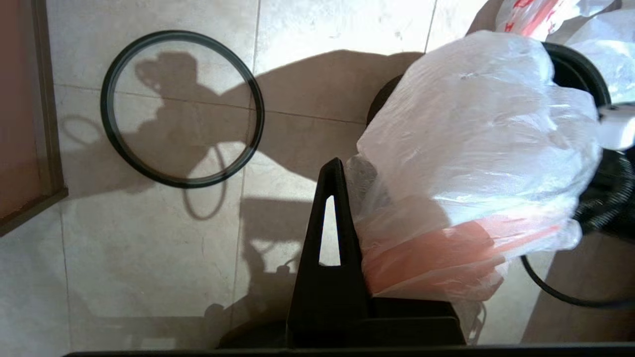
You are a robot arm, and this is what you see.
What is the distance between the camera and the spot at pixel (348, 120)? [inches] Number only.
23.4

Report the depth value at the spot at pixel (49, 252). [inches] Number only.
22.6

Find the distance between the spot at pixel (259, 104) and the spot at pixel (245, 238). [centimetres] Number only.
25.6

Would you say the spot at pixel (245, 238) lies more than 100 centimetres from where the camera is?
No.

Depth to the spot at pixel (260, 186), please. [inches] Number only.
23.7

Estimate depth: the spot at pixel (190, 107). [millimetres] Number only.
541

